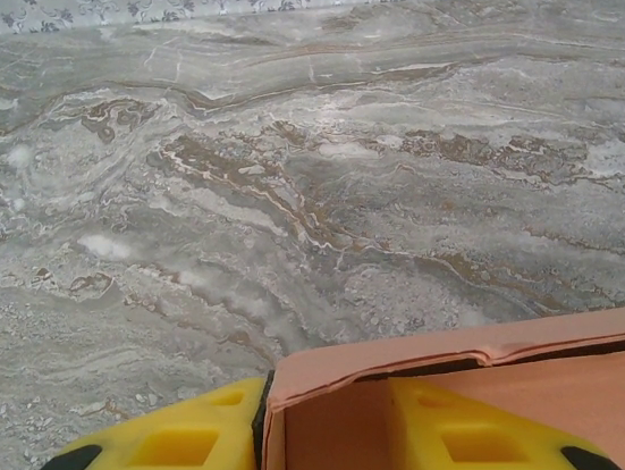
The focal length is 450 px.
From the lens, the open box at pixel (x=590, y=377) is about 0.10 m away.
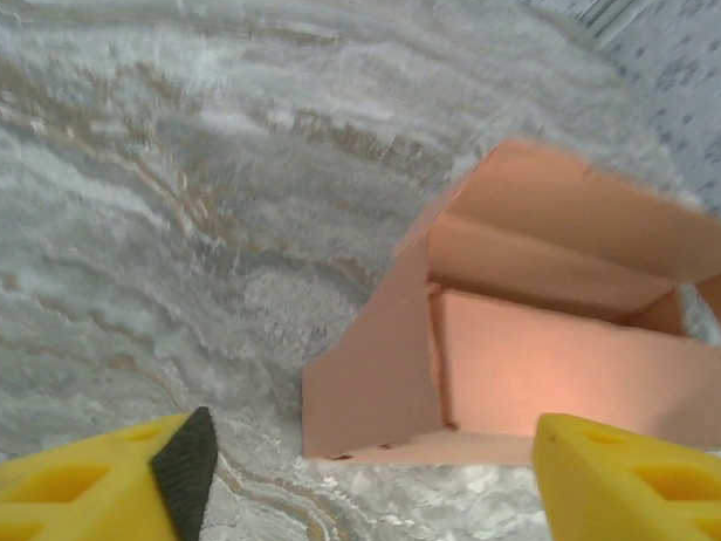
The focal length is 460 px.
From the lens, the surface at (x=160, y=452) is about 0.07 m away.
